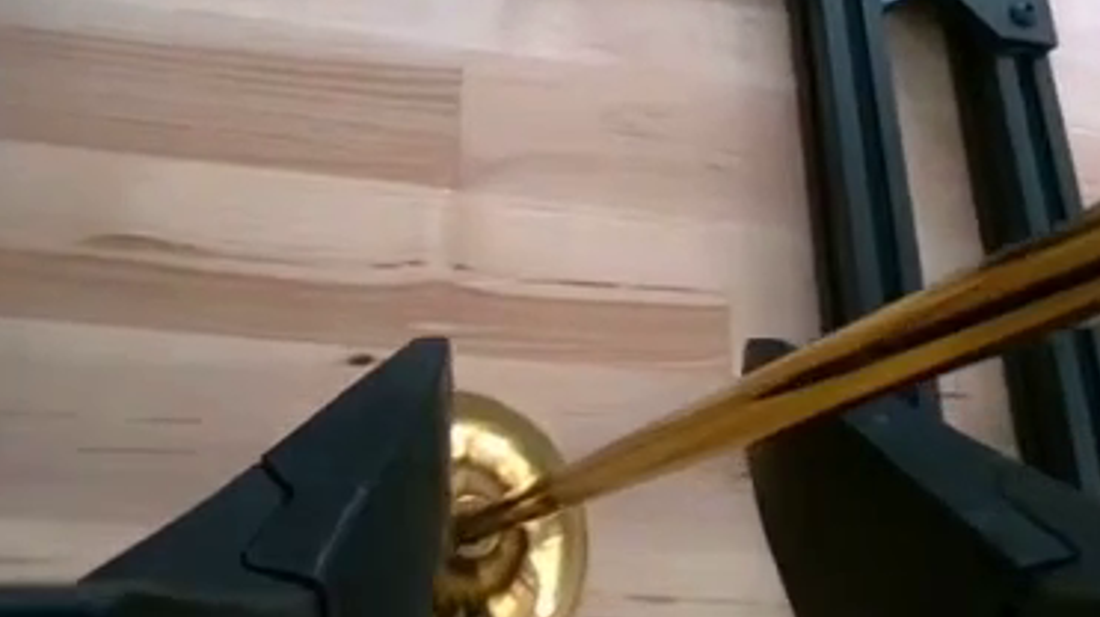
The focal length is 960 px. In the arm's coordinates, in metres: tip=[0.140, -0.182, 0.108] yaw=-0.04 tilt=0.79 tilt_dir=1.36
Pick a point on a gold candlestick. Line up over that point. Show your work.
Gold candlestick: at (950, 318)
Spot straight below the gripper: (483, 499)
Error right in the image ≈ 0.013 m
Error up in the image ≈ -0.006 m (measured in the arm's xy plane; from this camera angle, the point appears above the landing spot)
Image right, in the arm's axes = (cos(yaw), sin(yaw)) = (cos(-0.04), sin(-0.04)) = (0.999, -0.040)
Image up, in the arm's axes = (-sin(yaw), cos(yaw)) = (0.040, 0.999)
Move = error right × image right + error up × image up = 0.013 × (0.999, -0.040) + (-0.006) × (0.040, 0.999) = (0.013, -0.007) m
New position = tip + move = (0.140, -0.182) + (0.013, -0.007) = (0.153, -0.189) m
Distance to move = √(0.013² + (-0.007)²) = 0.015 m
Lined up already (within 0.02 m)? 0.015 < 0.02, so yes
